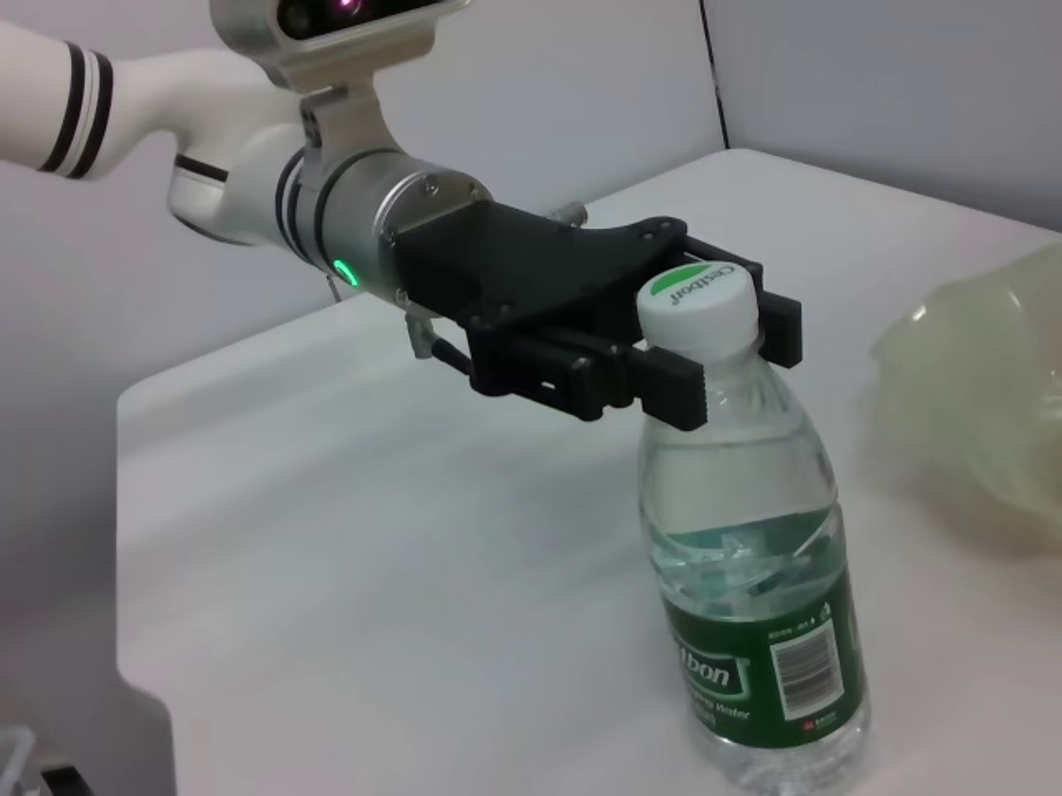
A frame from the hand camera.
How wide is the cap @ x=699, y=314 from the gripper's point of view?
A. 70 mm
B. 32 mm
B
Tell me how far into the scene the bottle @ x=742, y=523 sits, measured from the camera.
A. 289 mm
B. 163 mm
A
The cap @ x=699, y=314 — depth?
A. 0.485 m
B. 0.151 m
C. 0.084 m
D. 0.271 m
D
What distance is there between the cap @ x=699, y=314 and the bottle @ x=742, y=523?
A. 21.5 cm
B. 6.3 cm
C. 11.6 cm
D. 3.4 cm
B
